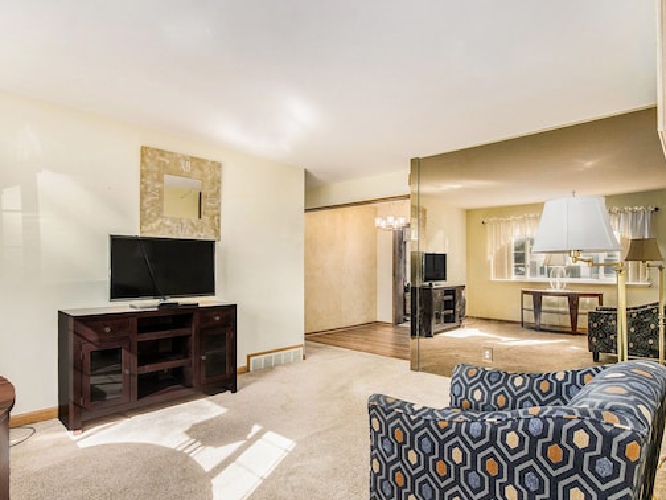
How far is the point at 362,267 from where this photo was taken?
793 cm

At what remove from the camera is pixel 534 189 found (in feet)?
12.8

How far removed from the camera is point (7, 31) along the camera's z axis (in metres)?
1.98

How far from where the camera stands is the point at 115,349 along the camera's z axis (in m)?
2.75

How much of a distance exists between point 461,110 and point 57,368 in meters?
3.75

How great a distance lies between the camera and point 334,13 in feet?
6.47

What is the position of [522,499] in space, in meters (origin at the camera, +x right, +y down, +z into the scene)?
(0.57, 0.75, 1.19)

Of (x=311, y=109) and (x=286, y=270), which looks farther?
(x=286, y=270)

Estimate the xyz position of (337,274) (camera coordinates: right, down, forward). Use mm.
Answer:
(64, 461, 7276)

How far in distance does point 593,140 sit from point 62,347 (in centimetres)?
458

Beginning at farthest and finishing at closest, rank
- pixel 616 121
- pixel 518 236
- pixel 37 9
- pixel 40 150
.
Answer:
pixel 518 236 → pixel 616 121 → pixel 40 150 → pixel 37 9

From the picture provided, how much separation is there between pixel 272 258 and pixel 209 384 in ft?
5.44

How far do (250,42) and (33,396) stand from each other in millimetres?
2895

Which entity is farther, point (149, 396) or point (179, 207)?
point (179, 207)

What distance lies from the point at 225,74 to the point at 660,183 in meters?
3.34

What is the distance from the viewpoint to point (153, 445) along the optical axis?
2.40 m

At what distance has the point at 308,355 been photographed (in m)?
5.01

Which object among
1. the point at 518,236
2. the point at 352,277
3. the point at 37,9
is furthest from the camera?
the point at 352,277

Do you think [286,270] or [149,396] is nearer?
[149,396]

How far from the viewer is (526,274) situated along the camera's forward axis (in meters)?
4.24

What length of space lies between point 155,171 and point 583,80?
3397 mm

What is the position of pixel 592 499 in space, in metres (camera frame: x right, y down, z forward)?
(0.71, 0.69, 1.10)

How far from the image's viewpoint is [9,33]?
200 cm
